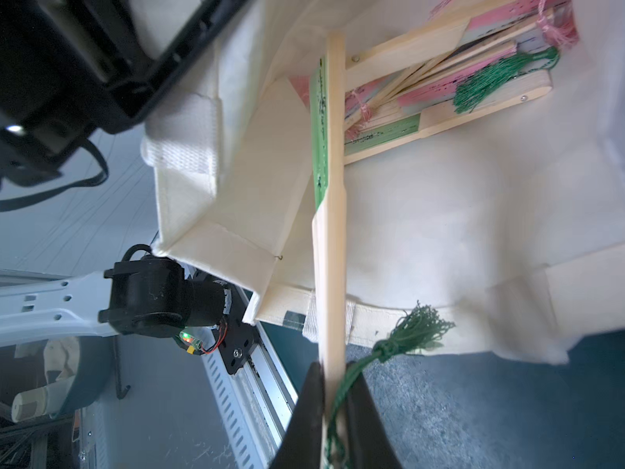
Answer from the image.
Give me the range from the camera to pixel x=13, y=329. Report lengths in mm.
288mm
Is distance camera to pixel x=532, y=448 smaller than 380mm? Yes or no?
Yes
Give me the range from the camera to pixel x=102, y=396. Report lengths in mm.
624mm
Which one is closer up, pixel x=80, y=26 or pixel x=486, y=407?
Pixel x=80, y=26
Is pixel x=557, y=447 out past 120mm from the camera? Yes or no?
Yes
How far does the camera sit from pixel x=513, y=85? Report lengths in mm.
202mm
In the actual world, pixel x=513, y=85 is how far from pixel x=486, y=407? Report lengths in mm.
242mm
